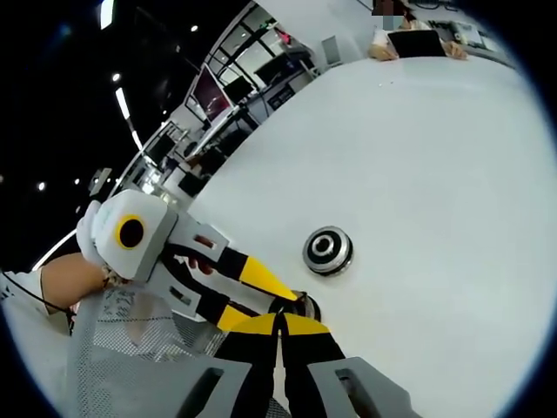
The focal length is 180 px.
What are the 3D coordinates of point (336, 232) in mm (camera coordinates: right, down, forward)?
(47, 7, 150)

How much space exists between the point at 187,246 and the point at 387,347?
17.6cm

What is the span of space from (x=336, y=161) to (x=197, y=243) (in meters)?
0.203

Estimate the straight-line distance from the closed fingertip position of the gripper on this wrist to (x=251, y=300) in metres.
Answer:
0.071

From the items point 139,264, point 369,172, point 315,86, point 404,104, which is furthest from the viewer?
point 315,86

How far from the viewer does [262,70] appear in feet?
8.036

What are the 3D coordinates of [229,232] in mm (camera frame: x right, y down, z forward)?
(-83, 16, 294)

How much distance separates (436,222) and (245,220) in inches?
9.94

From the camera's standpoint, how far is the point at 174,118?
12.715ft

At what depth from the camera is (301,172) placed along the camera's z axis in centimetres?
27.2

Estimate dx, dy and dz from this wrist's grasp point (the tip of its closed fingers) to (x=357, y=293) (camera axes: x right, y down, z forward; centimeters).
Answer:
(5.6, -0.7, 0.3)

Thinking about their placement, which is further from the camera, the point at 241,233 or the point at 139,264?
the point at 241,233

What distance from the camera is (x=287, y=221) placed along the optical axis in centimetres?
22.5

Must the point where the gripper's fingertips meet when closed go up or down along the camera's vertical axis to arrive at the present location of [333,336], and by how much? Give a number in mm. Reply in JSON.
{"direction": "down", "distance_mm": 25}

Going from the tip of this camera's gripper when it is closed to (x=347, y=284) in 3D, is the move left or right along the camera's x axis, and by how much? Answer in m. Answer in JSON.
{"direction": "right", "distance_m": 0.051}

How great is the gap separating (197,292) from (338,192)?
17.8 cm

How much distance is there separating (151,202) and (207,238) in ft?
0.187

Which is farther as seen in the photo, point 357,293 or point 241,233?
point 241,233

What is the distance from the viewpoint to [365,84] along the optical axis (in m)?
0.373

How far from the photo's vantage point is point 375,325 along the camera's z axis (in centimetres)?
10.5

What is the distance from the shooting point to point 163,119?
3723 millimetres

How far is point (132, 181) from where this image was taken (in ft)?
12.225

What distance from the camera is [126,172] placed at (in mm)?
3573

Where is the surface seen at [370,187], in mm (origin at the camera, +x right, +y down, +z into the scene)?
(97, -38, 179)

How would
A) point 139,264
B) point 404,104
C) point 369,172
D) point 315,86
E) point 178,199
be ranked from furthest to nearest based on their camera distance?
point 178,199 → point 315,86 → point 404,104 → point 369,172 → point 139,264

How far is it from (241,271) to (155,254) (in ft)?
0.260
